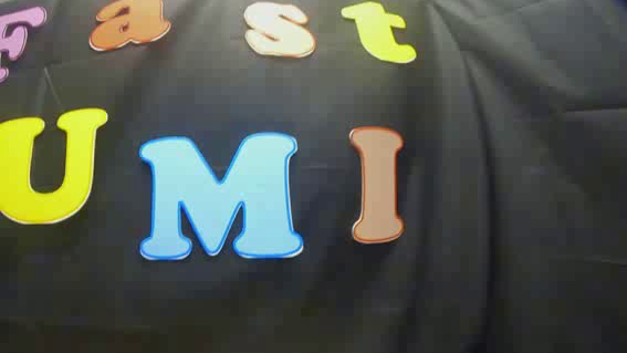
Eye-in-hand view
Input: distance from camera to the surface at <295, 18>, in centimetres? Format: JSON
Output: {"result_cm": 82.0}
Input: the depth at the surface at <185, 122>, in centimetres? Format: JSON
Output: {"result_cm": 70.9}
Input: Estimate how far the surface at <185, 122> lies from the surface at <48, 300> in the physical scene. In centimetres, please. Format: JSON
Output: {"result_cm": 53.6}
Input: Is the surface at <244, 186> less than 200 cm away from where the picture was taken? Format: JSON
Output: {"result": true}
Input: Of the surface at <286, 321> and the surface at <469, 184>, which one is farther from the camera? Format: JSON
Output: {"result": "surface at <469, 184>"}
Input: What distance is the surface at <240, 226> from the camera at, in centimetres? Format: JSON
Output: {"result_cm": 71.0}
